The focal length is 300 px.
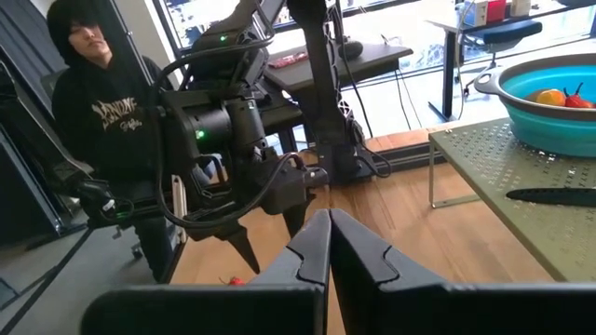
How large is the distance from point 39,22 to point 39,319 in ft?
7.279

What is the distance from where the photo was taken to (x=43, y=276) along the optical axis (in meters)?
1.869

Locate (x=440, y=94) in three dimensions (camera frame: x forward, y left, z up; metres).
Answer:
(2.915, -1.333, 0.707)

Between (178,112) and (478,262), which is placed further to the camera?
(478,262)

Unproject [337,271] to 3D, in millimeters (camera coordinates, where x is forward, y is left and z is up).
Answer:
(86, -10, -30)

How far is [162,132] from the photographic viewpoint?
0.276m

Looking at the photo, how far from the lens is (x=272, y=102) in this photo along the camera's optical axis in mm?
1037

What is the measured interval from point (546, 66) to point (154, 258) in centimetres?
145.1

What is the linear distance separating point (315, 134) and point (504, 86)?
34.3 cm

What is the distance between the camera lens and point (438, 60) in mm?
3401

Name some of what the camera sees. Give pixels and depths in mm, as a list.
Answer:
- dark hoodie [94,112]: 1219 mm

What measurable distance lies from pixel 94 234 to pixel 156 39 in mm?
1997

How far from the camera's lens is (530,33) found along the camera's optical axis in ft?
8.287

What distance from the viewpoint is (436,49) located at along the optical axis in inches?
131.64

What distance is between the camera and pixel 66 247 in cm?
209.5

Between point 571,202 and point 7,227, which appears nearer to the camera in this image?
point 571,202

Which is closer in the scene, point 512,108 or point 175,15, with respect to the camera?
point 512,108

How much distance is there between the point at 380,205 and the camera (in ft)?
1.963
